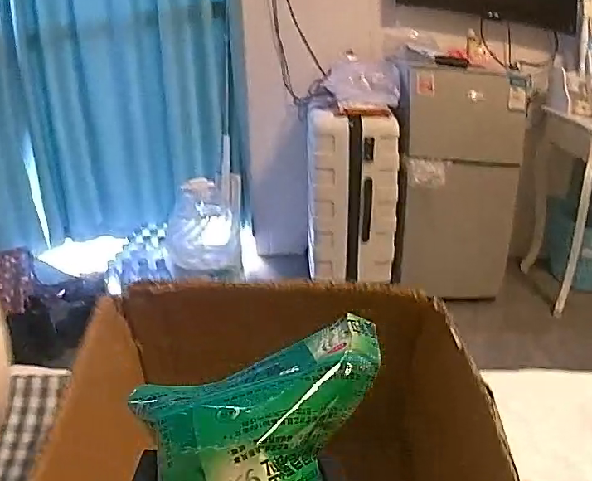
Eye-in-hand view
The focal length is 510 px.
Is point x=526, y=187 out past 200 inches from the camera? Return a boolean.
False
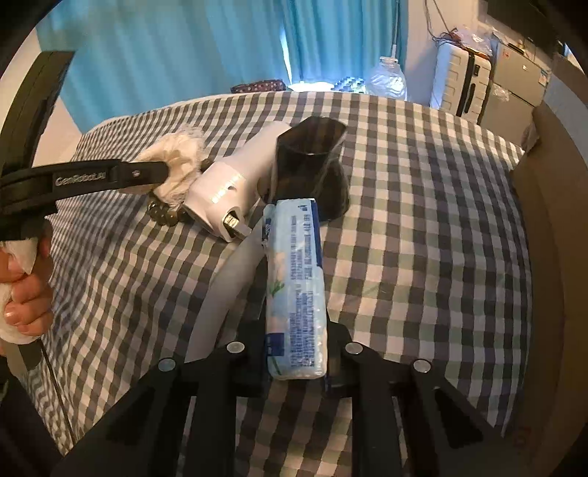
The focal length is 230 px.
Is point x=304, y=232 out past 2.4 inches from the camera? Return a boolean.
True
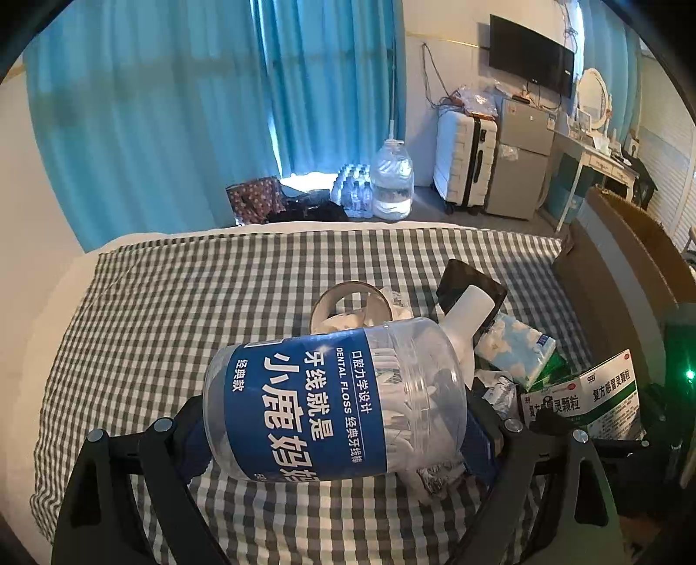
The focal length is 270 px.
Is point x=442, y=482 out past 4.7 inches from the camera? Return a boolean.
True
